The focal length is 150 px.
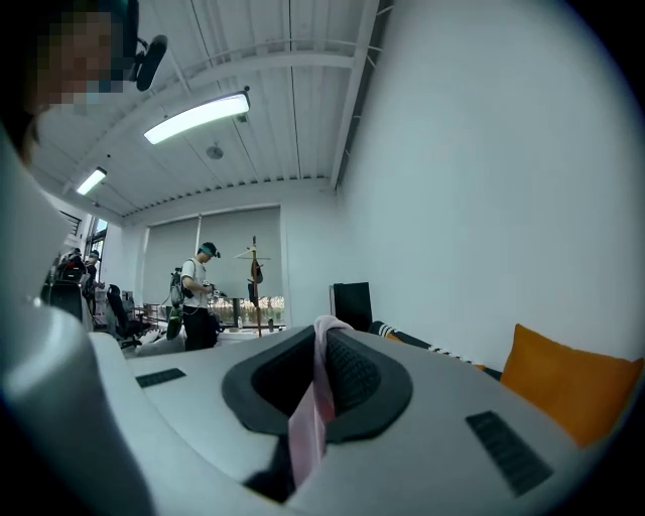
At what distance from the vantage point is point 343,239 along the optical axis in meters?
2.428

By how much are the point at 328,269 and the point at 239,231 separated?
5.659 ft

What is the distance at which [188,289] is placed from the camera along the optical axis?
138.5 centimetres

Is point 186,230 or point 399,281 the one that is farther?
point 186,230

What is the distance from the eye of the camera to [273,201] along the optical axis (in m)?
2.526

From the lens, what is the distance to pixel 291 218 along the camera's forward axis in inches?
97.73

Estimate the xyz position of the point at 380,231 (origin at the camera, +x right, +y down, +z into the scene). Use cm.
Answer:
(50.9, -18.8, 127.7)

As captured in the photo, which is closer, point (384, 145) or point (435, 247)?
point (435, 247)

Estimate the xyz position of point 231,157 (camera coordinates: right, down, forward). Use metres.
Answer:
(-1.339, -1.399, 1.830)

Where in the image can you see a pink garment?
(309, 422)

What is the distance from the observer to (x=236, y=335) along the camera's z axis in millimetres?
2034

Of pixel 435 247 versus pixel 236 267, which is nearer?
pixel 435 247

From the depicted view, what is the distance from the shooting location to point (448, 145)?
18.35 inches

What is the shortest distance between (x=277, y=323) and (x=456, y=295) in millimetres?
2339

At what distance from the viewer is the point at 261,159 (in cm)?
201.4

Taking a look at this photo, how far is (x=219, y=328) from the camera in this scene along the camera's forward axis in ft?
6.818

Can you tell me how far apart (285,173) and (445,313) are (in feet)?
9.063

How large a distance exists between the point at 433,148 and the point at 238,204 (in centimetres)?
284.1
